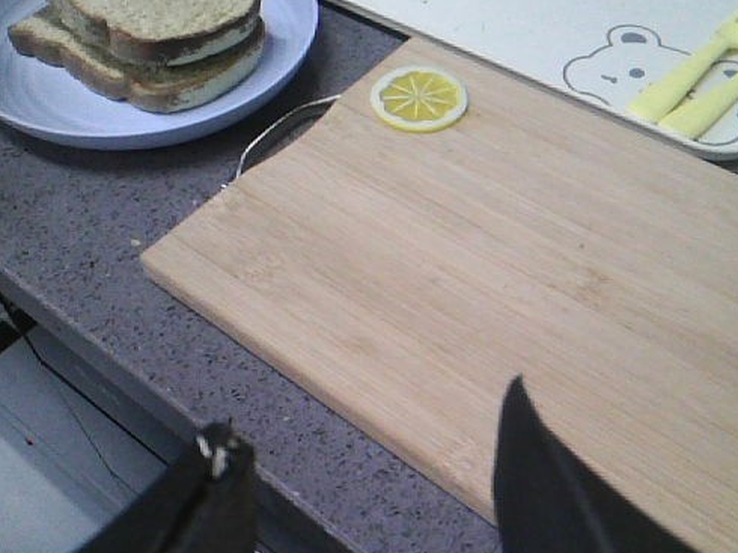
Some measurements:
- Please compare the spot at [425, 154] and the spot at [83, 517] and say which is nearer to the camera.
- the spot at [425, 154]
- Tell me how far into the scene the spot at [184, 517] sits, measured from the camera.
- roughly 8.4 cm
- How far do you reckon the spot at [551, 226] is from the spot at [83, 517]?
- roughly 100.6 cm
